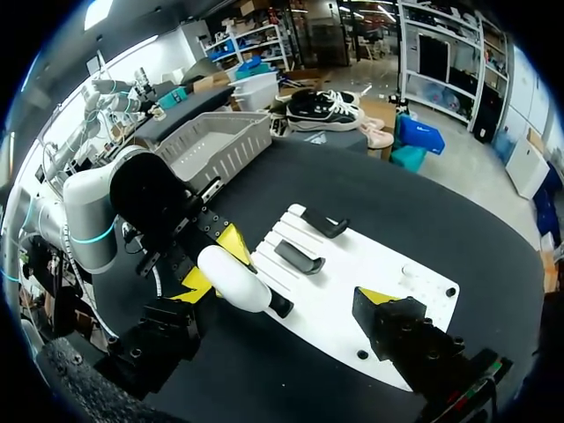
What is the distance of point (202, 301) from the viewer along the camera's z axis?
0.272 feet

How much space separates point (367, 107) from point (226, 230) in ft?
3.938

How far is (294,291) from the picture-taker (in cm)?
22.5

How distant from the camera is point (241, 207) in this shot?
33.4cm

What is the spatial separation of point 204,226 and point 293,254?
116 mm

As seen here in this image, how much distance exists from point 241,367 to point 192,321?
190 millimetres

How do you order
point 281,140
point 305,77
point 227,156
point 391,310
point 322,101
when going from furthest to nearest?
point 305,77, point 322,101, point 281,140, point 227,156, point 391,310

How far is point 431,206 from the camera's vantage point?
0.819 ft

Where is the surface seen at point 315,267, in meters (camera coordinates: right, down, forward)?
(0.034, 0.053, 0.206)

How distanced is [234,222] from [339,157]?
0.246 m

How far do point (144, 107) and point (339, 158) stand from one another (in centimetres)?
141.4

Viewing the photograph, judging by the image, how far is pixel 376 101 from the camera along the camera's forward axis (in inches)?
38.38

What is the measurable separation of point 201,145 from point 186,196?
1.540ft

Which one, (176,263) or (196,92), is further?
(196,92)

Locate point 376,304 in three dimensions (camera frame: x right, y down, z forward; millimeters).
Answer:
(45, 41, 78)

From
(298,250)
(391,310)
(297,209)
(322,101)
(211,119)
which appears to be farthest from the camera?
(322,101)

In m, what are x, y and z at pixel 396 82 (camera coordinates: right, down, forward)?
(2.137, -2.699, 2.367)

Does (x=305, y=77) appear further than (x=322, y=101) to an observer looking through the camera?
Yes

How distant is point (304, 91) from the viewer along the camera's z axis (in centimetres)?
61.9

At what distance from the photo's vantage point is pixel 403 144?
97.6 cm

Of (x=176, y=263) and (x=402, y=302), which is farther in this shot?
(x=176, y=263)

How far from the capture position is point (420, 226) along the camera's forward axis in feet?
0.778

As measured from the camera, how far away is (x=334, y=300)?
208 millimetres
